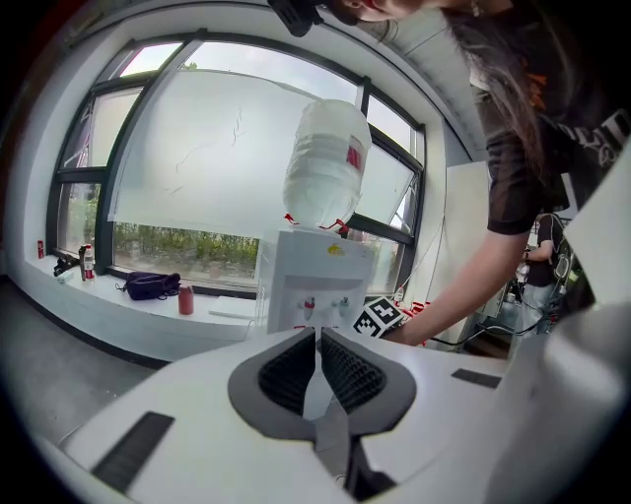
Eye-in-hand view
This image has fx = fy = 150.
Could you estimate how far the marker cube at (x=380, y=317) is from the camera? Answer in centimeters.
About 26.1 cm.
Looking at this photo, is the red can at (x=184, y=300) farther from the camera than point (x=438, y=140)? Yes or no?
no
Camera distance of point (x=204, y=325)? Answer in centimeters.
Estimated at 54.6 cm.
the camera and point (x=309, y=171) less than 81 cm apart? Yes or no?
yes
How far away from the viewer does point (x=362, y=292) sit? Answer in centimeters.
Its depth is about 46.6 cm.
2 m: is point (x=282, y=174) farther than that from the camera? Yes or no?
no
